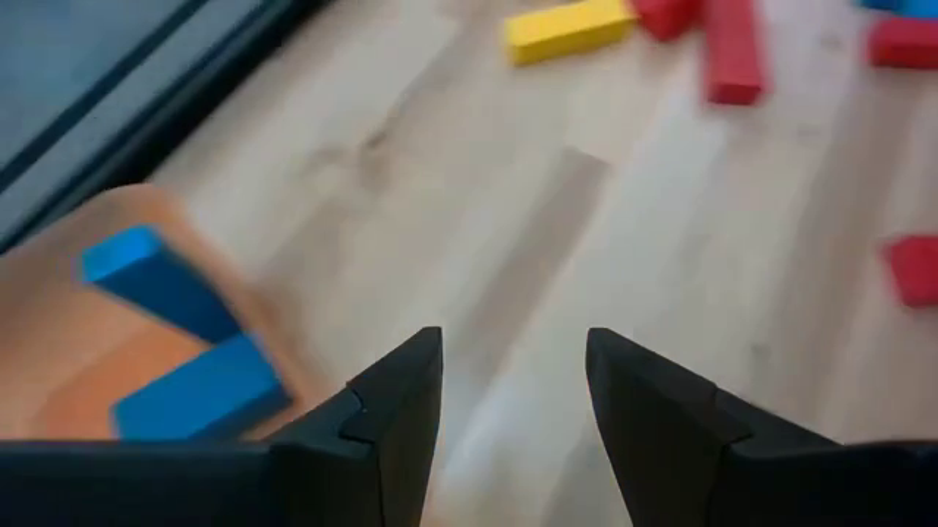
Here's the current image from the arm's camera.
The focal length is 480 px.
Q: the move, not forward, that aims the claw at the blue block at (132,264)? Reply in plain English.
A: Needs 12.7 centimeters left and 0.2 centimeters up to point at the blue block at (132,264).
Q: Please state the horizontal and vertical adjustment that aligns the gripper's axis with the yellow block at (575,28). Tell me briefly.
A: It's 4.9 centimeters right and 9.3 centimeters up.
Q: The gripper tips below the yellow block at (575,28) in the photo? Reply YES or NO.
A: YES.
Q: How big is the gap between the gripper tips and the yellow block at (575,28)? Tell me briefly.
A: The gap is 24.0 centimeters.
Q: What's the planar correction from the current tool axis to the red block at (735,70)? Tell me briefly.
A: About 13.5 centimeters right and 6.9 centimeters up.
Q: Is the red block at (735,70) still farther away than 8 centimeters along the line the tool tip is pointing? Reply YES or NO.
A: YES
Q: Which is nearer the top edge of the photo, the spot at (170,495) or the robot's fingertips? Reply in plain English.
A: The robot's fingertips are closer to the top edge than the spot at (170,495).
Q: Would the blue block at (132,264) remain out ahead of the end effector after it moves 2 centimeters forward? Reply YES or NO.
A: YES
